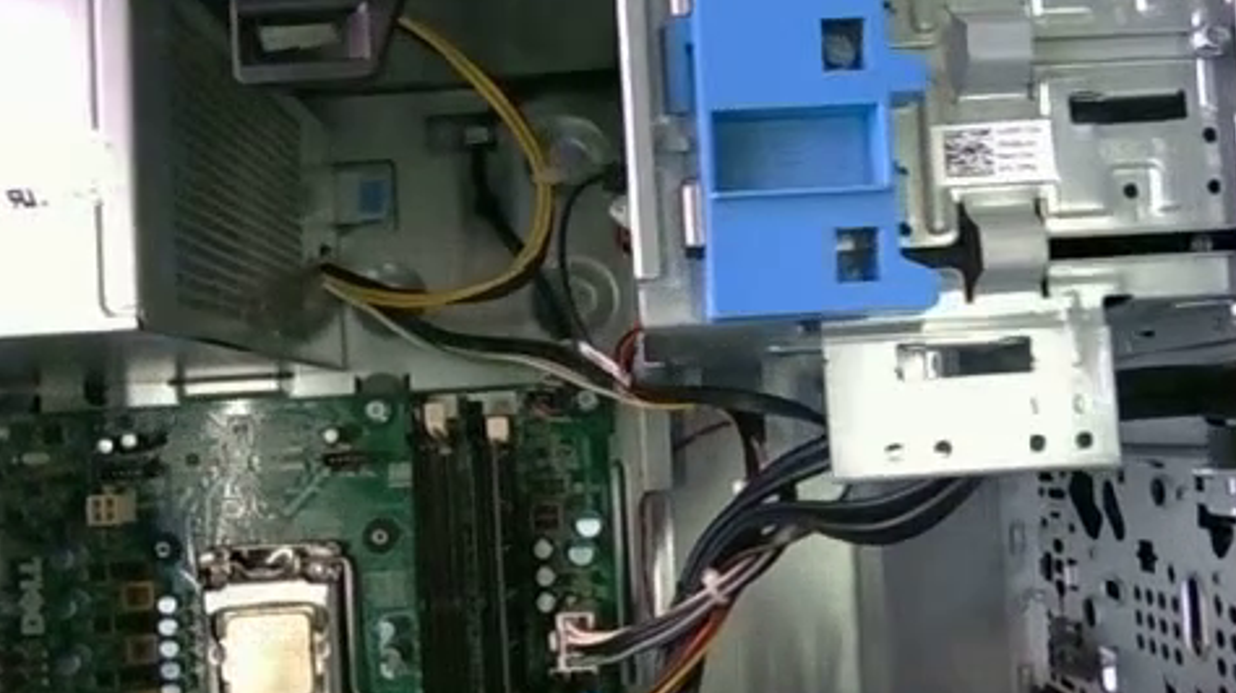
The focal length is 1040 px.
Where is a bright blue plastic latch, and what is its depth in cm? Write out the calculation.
Pixel: (796, 92)
Opposite edges: (698, 119), (891, 112)
Size in pixels = sqrt((891 - 698)^2 + (119 - 112)^2) = 193 px
Actual size: about 3.9 cm
Depth = focal length * actual size / size in pixels = 1040 * 3.9 / 193 = 21.0 cm
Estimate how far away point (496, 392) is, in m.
0.358
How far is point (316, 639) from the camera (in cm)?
34.8
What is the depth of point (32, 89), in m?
0.216
